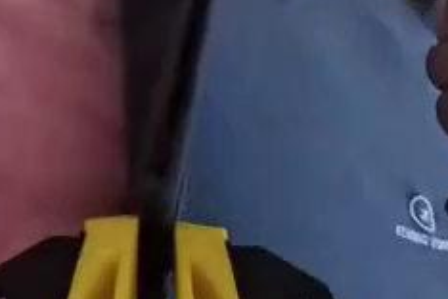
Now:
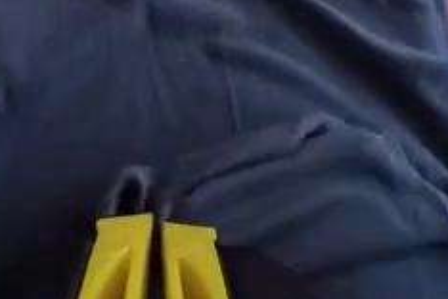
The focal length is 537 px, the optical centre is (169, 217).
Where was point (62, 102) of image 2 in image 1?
out of view
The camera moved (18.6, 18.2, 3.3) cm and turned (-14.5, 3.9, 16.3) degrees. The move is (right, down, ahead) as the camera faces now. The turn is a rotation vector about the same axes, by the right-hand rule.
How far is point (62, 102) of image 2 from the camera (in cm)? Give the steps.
Match in image 1: out of view, so can't triangulate
Depth by eye ~ 22.9 cm
